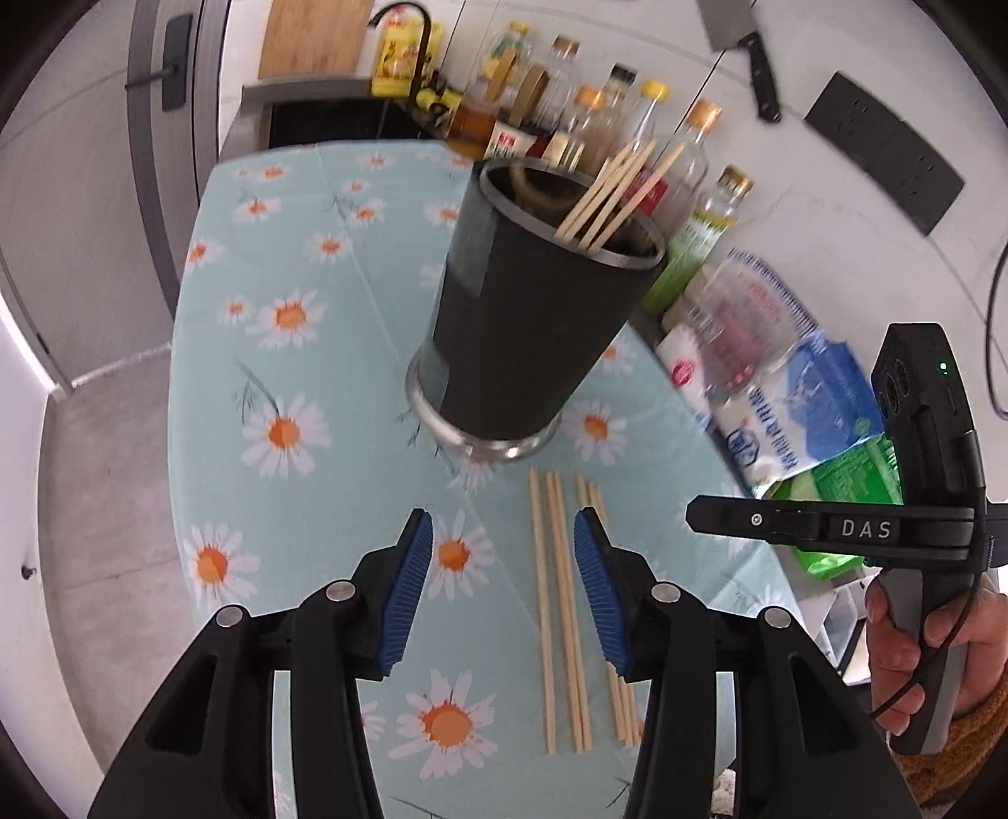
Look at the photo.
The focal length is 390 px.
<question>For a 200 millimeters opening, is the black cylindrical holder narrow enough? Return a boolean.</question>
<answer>True</answer>
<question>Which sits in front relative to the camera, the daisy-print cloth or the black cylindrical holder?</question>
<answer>The black cylindrical holder.</answer>
